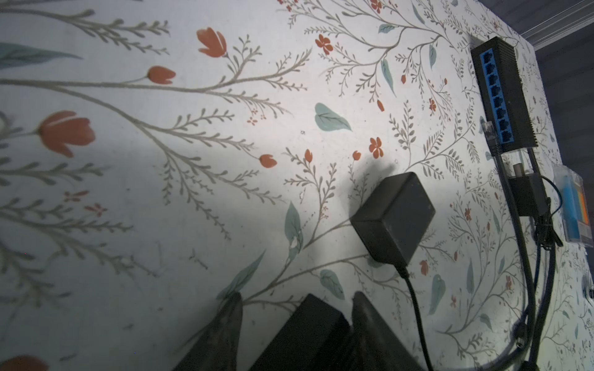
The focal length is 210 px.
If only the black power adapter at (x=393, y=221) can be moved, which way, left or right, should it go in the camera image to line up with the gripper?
left
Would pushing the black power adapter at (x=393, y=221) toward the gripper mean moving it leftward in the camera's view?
yes
